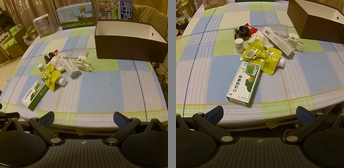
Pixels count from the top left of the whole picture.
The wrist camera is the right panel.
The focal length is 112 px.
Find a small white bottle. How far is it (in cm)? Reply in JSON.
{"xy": [239, 44], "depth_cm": 33.3}
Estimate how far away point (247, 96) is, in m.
0.25
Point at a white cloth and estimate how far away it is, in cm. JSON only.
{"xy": [258, 37], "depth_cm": 34.3}
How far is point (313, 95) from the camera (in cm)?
29.6
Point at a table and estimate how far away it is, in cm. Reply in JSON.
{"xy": [307, 74], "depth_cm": 33.3}
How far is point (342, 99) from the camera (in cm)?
29.0
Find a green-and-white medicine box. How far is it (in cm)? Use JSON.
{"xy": [243, 83], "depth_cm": 27.0}
